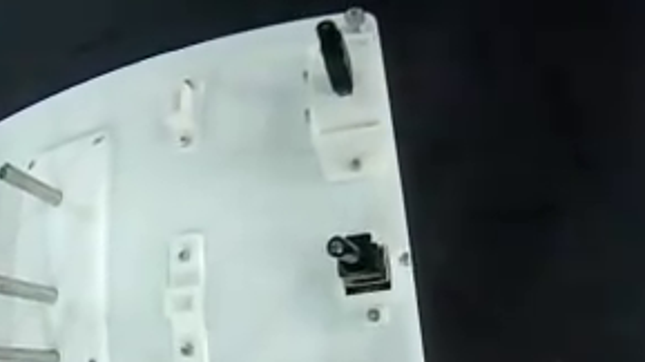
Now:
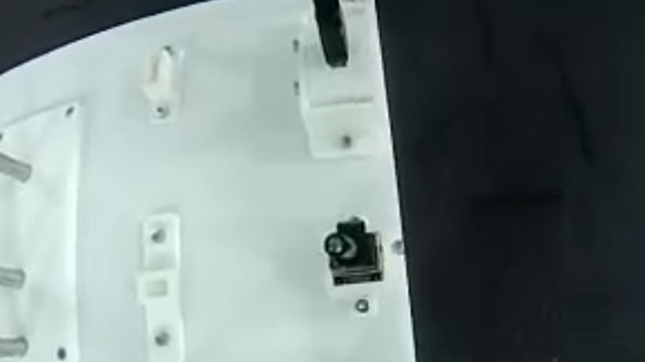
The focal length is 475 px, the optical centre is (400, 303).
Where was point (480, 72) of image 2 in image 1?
[479, 95]
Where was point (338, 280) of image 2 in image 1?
[349, 290]
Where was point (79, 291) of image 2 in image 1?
[109, 306]
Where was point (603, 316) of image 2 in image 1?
[604, 320]
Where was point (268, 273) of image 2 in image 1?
[286, 287]
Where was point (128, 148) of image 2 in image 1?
[154, 174]
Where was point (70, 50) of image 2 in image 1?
[96, 83]
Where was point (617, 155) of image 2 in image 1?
[612, 166]
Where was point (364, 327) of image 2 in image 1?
[375, 334]
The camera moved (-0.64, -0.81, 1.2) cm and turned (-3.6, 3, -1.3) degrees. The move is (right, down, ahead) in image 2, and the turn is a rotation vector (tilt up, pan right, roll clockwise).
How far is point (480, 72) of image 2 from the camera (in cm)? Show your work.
In image 1: (479, 95)
Lens distortion: too large to triangulate
Depth by eye ~ 18.7 cm
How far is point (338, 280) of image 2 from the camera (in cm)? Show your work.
In image 1: (349, 290)
Lens distortion: small
Corrected for the turn = (349, 290) rotated by (3.6, -3, 1.3) degrees = (324, 258)
Disparity in y = 258 - 280 = -22 px
Pixels from centre = 258 - 303 = -45 px
Depth = (focal length * move down - pixels from centre * move ahead) / disparity = (475 * (-0.81) - (-45) * 1.2) / (-22) = (-384.75 - (-54)) / (-22) = -330.75 / (-22) = 15.0 cm
